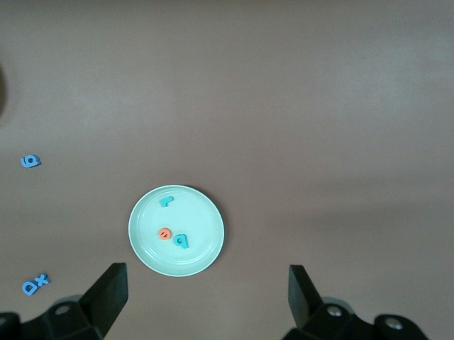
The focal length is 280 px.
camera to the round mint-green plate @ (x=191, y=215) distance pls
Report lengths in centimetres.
Depth: 57.8 cm.
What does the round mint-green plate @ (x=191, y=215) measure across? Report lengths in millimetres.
I'd put it at 197 mm.
